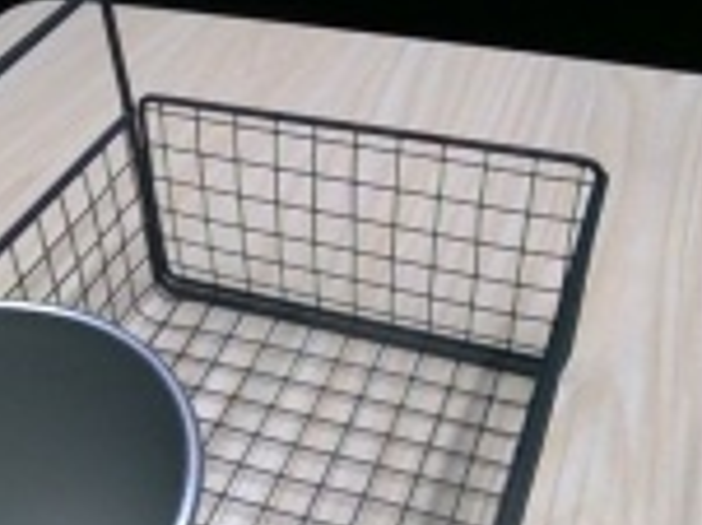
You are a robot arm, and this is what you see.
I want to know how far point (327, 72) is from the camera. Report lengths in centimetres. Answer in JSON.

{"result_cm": 49.6}

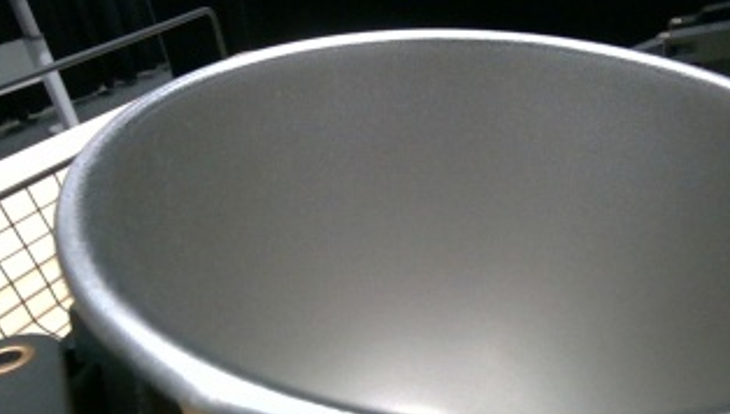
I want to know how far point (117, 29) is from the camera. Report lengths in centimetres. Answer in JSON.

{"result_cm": 227.5}

